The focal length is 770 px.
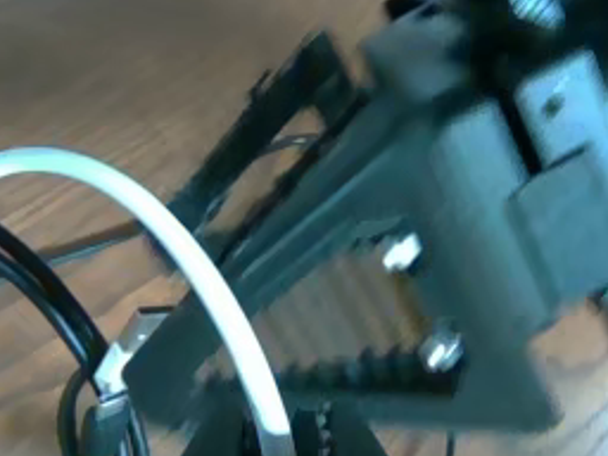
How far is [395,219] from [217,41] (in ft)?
1.27

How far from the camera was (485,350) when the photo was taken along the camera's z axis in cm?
13.4

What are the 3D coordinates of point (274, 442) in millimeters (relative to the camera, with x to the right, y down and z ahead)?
(-3, 23, 86)

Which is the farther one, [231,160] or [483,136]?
[231,160]

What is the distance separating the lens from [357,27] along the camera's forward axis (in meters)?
0.56

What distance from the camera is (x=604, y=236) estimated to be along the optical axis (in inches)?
5.28

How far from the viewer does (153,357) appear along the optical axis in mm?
147

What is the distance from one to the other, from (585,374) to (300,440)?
49.5 centimetres

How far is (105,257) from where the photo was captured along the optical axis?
0.40m

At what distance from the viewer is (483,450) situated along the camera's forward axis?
471 millimetres

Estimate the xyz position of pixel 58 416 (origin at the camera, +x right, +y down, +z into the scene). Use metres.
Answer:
(-0.113, 0.086, 0.356)

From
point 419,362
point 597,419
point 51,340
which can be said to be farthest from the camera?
point 597,419

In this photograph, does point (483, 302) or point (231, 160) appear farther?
point (231, 160)

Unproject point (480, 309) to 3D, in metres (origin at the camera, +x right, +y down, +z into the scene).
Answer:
(0.030, 0.014, 0.131)

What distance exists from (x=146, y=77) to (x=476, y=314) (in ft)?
1.18

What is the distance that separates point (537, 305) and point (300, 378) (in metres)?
0.05

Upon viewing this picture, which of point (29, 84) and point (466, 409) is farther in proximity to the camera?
point (29, 84)

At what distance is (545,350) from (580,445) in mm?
63

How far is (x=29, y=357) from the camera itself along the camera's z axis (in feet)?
1.19

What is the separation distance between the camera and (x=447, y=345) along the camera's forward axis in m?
0.14

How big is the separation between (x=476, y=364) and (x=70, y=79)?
0.35 metres

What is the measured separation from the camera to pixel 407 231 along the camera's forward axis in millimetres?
129

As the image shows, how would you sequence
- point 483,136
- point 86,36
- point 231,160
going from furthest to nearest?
point 86,36 > point 231,160 > point 483,136
